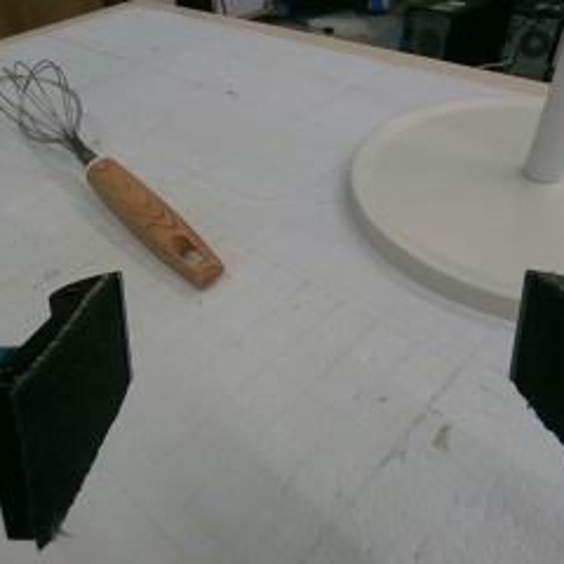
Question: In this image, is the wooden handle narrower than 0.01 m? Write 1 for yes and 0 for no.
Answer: 0

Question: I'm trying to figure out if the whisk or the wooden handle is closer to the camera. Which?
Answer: wooden handle

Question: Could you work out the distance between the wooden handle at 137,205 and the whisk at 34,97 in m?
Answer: 0.253

